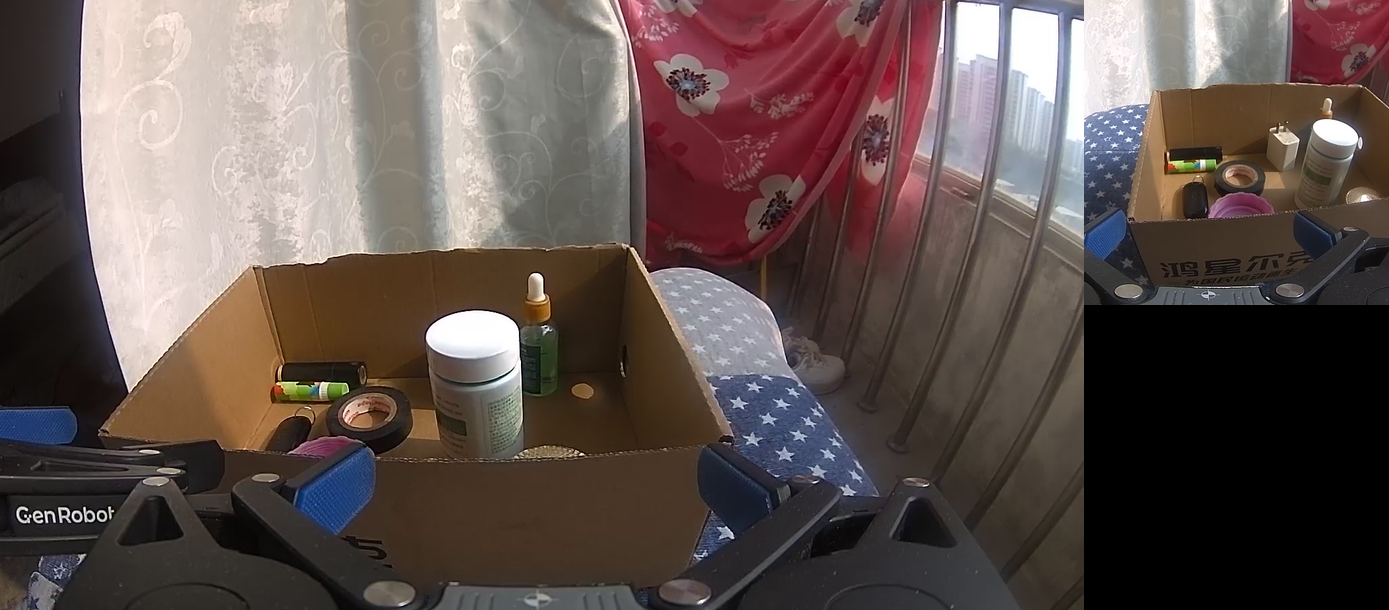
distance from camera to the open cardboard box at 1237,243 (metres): 0.192
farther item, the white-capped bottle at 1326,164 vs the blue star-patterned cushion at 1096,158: blue star-patterned cushion
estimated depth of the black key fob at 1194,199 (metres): 0.311
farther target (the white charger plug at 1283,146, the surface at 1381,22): surface at 1381,22
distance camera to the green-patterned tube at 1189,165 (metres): 0.359
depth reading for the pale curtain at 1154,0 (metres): 0.740
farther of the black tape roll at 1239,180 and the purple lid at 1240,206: black tape roll
